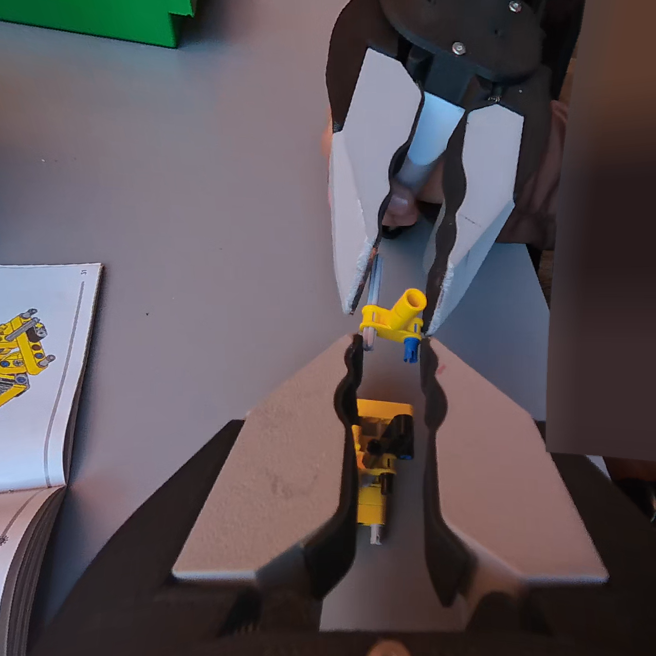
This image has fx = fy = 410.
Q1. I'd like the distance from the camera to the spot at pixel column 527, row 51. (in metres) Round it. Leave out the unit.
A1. 0.18

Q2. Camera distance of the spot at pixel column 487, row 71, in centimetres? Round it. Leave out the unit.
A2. 17

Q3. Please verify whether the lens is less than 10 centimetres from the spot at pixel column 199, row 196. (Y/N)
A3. N

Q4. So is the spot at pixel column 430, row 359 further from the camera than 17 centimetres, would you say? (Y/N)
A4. N

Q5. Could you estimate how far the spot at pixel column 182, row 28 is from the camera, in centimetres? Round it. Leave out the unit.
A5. 40

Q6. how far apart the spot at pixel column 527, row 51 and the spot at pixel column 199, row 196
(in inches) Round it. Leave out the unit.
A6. 8

